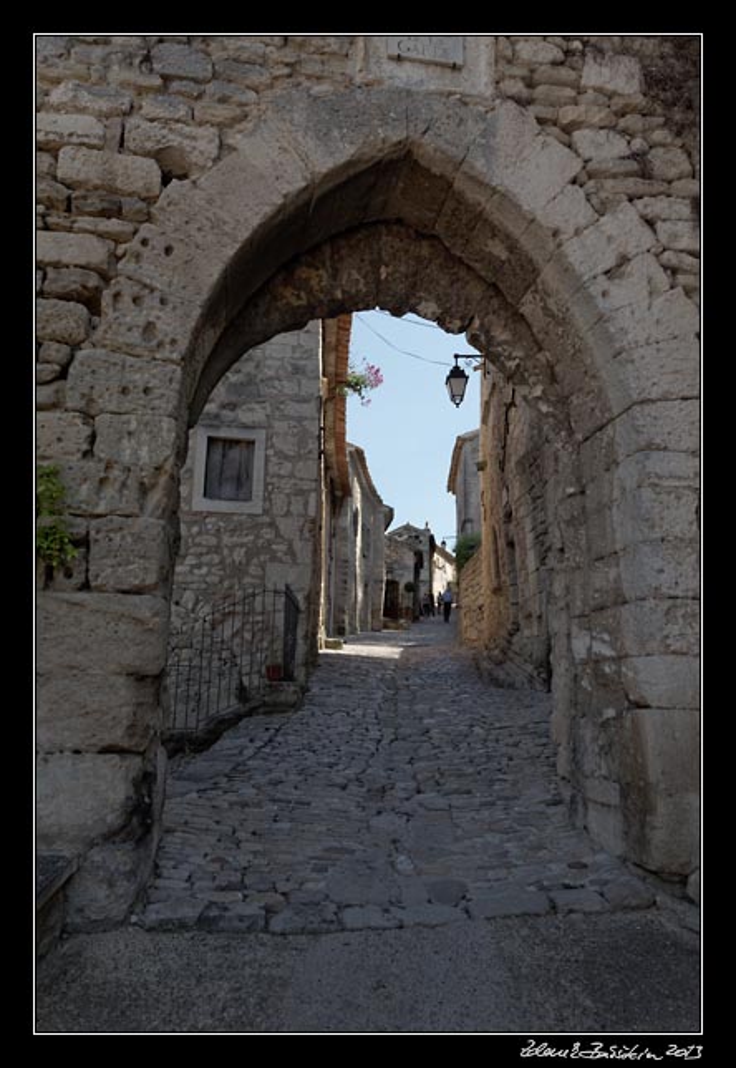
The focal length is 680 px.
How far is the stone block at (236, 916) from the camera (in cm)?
252.7
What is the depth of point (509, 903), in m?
2.69
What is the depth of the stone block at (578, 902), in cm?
268.6
